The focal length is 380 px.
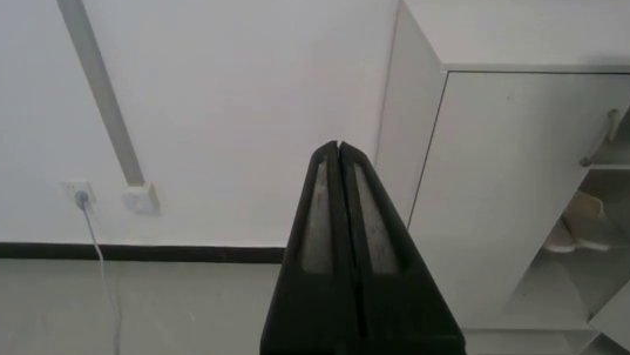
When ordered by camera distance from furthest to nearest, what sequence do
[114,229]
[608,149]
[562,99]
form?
[114,229], [608,149], [562,99]

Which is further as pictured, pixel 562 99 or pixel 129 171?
pixel 129 171

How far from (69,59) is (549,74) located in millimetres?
840

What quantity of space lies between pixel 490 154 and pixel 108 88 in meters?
0.742

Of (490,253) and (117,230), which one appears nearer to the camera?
(490,253)

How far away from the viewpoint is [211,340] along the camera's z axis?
3.385 feet

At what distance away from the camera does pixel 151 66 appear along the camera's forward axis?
77.6 centimetres

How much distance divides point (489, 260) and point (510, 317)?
32.3 cm

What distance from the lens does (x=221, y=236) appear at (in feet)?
3.660

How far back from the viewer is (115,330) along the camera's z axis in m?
1.038

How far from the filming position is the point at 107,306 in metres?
1.083

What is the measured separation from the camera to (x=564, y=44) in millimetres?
517

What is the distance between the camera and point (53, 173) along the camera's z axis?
957mm

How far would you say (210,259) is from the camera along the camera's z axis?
116.7 centimetres

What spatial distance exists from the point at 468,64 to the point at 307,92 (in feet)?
1.342

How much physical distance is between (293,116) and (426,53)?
0.382 m

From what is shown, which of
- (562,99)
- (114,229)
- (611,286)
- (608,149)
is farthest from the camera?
(114,229)

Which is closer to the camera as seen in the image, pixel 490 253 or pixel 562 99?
pixel 562 99

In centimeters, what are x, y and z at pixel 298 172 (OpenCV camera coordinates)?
(-4.2, -1.3, 95.7)

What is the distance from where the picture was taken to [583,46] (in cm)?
51.2

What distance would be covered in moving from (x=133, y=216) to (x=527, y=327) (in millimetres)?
1054

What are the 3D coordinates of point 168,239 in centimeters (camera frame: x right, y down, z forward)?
(-43.0, 18.0, 112.1)

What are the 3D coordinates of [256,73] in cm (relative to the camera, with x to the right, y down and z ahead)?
(-12.2, -21.3, 78.8)
